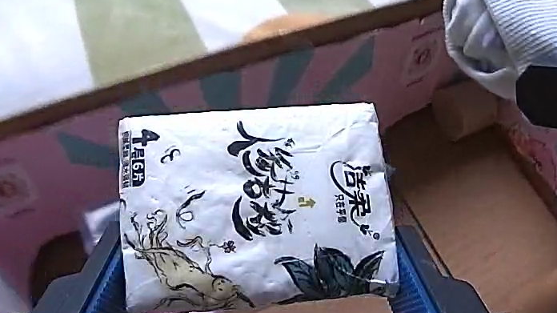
Prompt: 100 mm: is the white tissue pack wider than that?
Response: no

